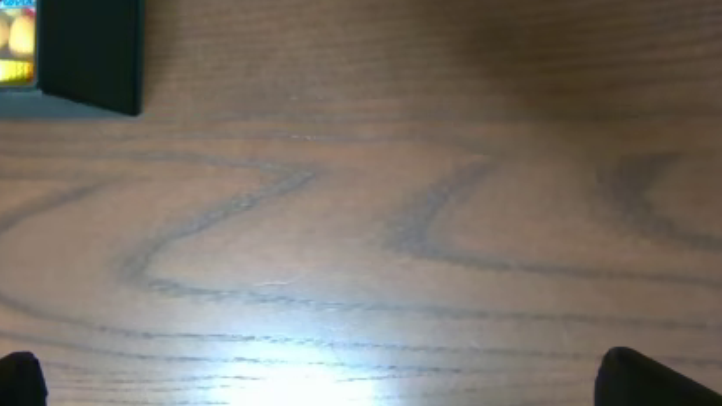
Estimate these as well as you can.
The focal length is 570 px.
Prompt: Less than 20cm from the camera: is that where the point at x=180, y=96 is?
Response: No

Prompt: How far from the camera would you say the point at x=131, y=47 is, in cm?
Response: About 26.8cm

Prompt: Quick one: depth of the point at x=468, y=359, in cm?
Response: About 26.9cm

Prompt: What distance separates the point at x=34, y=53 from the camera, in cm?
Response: About 20.0cm

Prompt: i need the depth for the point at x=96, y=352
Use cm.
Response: About 28.3cm

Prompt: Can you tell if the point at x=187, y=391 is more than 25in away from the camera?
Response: No

